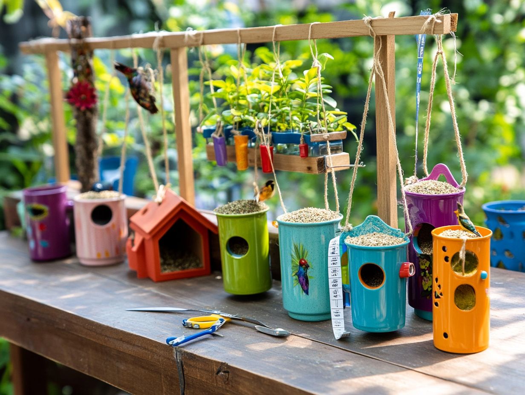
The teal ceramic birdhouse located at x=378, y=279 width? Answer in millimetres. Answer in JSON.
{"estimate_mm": 79}

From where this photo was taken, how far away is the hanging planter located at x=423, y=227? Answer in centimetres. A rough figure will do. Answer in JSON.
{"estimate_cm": 122}

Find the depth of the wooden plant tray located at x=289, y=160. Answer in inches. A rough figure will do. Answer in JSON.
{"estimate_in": 51}

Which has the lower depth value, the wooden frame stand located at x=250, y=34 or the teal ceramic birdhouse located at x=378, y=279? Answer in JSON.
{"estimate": "teal ceramic birdhouse"}

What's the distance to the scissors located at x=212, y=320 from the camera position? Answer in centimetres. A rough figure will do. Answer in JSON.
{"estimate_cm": 124}

